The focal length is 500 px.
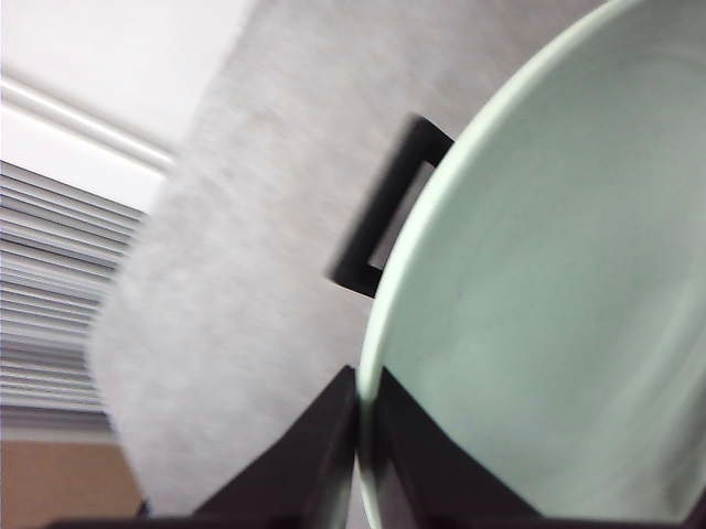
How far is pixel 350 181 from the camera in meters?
0.447

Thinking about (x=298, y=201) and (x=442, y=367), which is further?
(x=298, y=201)

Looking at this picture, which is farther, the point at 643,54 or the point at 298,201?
the point at 298,201

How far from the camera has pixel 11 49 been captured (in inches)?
41.21

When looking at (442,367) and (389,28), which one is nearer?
(442,367)

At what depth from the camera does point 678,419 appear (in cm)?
20.5

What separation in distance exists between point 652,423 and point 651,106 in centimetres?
13.4

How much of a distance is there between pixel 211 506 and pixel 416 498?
29 mm

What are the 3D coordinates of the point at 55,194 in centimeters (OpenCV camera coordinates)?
(-75.5, -16.9, 123.3)

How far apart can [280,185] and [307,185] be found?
1.66 inches

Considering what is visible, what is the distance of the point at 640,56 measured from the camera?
125 mm

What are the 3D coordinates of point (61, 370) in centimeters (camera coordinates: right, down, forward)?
(-86.5, 31.1, 143.8)

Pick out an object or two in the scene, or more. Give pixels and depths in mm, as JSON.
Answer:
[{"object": "green plate", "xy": [552, 320], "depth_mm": 166}, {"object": "rack", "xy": [386, 211], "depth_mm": 304}]

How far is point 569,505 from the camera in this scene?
0.192 meters

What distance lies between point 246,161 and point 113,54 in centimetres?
83.2

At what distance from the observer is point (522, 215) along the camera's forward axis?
0.457ft

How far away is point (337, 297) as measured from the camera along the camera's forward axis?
0.421 meters

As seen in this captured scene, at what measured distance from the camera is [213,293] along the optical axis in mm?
542
